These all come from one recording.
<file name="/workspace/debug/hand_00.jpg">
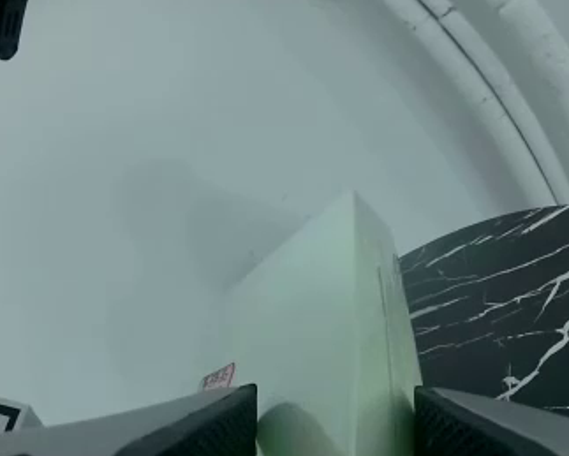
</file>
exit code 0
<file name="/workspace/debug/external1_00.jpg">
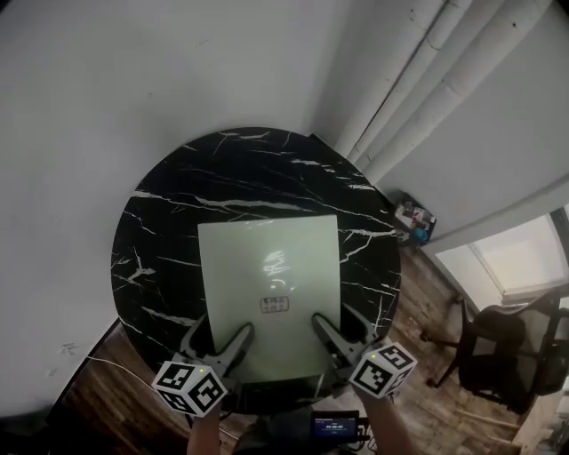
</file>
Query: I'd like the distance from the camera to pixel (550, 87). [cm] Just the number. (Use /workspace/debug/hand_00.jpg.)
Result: 31.6
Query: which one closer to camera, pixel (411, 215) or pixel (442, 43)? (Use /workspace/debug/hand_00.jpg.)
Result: pixel (442, 43)
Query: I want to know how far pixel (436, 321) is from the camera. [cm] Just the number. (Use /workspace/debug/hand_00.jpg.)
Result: 27.1
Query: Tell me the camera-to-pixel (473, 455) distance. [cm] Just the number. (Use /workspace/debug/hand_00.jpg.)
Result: 4.1
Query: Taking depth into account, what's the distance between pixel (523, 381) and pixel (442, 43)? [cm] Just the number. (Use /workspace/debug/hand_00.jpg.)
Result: 63.6
